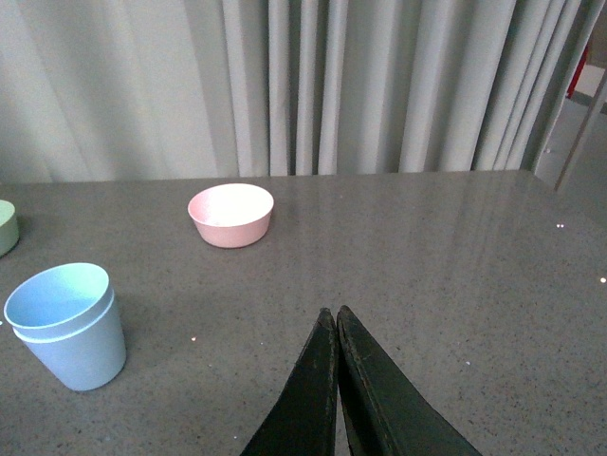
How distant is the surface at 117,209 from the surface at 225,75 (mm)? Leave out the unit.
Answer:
279
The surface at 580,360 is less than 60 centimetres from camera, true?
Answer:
Yes.
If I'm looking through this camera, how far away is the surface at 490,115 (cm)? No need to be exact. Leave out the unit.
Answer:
67
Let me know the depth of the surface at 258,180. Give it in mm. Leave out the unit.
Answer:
695
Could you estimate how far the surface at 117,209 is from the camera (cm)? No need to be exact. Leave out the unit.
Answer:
61
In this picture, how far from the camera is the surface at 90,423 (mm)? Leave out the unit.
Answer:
313
